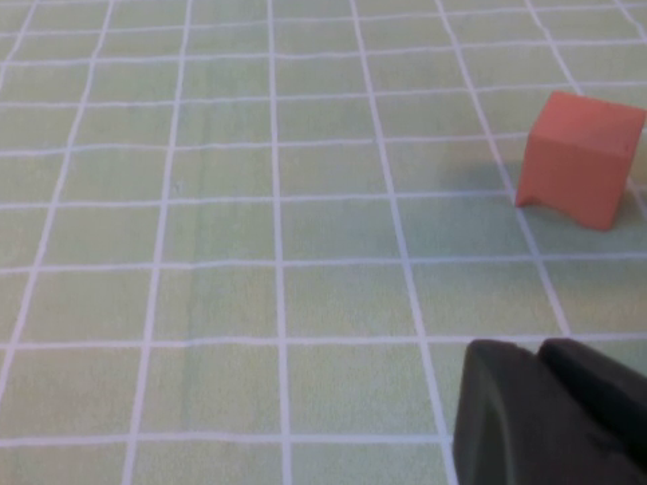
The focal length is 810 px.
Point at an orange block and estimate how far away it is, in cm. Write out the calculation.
Position in the image: (580, 158)
Endpoints: (562, 212), (595, 99)
Span in pixels = √((595 - 562)² + (212 - 99)²) = 118 px
Real span ≈ 4.7 cm
Distance = focal length × real span / span in pixels = 810 × 4.7 / 118 = 32.3 cm
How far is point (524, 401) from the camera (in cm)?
9.0
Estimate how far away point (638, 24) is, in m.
0.44
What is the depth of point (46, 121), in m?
0.42
